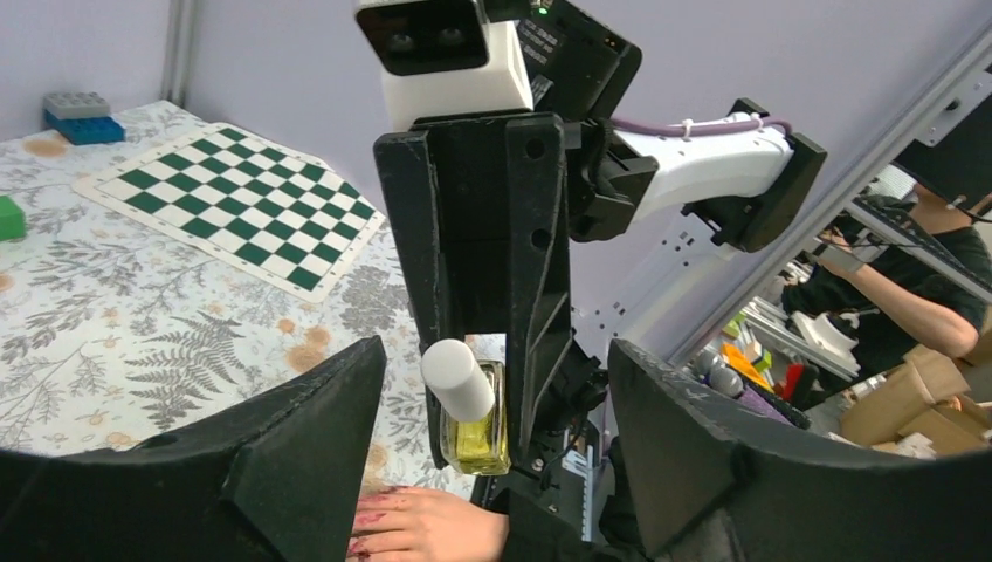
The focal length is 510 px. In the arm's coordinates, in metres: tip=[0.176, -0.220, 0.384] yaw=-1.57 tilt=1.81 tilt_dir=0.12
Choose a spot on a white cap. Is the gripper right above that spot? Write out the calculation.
White cap: pixel (456, 381)
Spot straight below the gripper: (449, 416)
Error right in the image: about -0.008 m
Error up in the image: about -0.011 m, after correcting for the viewing angle (in raw pixels, the point is above the landing spot)
Image right, in the arm's axes = (cos(yaw), sin(yaw)) = (cos(-1.57), sin(-1.57)) = (0.001, -1.000)
Image up, in the arm's axes = (-sin(yaw), cos(yaw)) = (1.000, 0.001)
Move = error right * image right + error up * image up = -0.008 * (0.001, -1.000) + (-0.011) * (1.000, 0.001) = (-0.011, 0.008) m
Target = tip + move = (0.176, -0.220) + (-0.011, 0.008) = (0.165, -0.212) m
Distance to move = sqrt((-0.011)^2 + 0.008^2) = 0.014 m
Lined up (within 0.02 m)? 0.014 < 0.02, so yes
